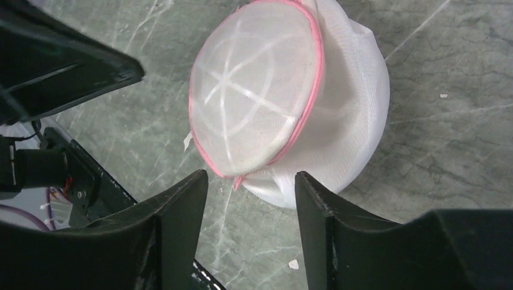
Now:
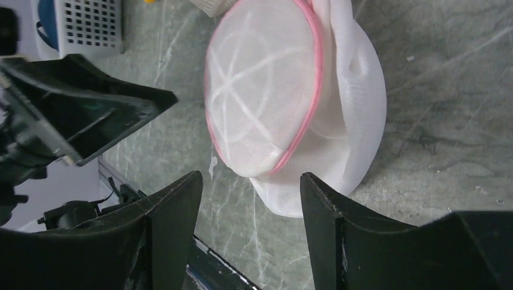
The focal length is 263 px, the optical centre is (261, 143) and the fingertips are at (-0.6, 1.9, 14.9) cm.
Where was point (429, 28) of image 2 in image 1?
[469, 75]
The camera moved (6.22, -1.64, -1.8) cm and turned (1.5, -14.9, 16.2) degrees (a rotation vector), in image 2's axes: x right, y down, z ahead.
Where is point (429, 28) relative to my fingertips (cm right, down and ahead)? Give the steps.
In image 1: (469, 75)
Lens distortion: small
Without the rotation = (469, 75) rotated by (-1.5, 14.9, -16.2) degrees = (569, -18)
Shift in x = 569 − 429 = 140 px
Pixels from centre = 569 − 261 = 308 px
Depth = (focal length × move right − pixels from centre × move ahead) ÷ shift = (263 × 6.22 − 308 × (-1.8)) ÷ 140 = (1635.86 − (-554.4)) ÷ 140 = 2190.26 ÷ 140 = 15.6 cm
Right of the camera ≈ 10.1 cm
Down from the camera ≈ -7.0 cm
Offset = (right, down, depth) − fingertips = (10.1, -7.0, 15.6) − (-0.6, 1.9, 14.9) = (10.7, -8.9, 0.7) cm
Is that point where the fingertips would close? no
